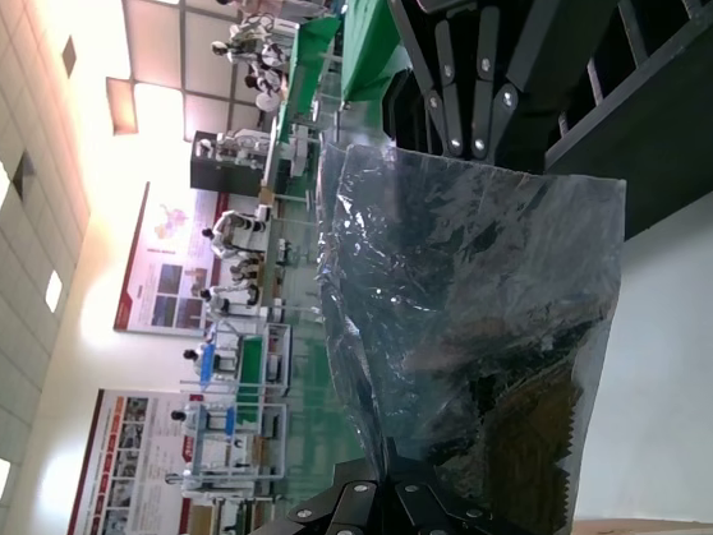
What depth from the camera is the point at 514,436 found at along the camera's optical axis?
0.182 m

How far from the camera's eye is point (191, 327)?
24.126ft

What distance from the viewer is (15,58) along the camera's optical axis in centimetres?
504.8

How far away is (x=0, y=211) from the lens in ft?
16.673

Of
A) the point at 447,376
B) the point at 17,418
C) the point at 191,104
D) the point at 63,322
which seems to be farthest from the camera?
the point at 191,104

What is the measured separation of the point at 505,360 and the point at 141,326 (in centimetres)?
777.4

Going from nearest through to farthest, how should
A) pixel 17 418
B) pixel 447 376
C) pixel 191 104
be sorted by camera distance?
pixel 447 376 < pixel 17 418 < pixel 191 104

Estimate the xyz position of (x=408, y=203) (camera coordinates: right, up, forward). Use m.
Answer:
(0.018, 0.022, 0.170)

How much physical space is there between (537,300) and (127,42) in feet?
26.749

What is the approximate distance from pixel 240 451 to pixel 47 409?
8.917 feet

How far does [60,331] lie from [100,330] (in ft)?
1.644

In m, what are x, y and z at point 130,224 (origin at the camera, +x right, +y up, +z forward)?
(-3.465, 0.667, 7.717)

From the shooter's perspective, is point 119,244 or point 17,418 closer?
point 17,418

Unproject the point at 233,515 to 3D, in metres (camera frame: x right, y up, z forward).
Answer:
(-1.423, -2.865, 5.750)

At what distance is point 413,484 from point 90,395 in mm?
7712

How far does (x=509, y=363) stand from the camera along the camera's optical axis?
178mm

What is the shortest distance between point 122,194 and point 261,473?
15.963 ft

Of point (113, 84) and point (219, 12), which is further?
point (113, 84)

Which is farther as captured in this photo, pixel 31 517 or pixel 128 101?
pixel 128 101

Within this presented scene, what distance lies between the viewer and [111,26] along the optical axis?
22.076ft

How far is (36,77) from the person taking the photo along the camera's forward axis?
5.503 meters

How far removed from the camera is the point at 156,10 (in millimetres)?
6631

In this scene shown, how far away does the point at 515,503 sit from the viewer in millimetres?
184
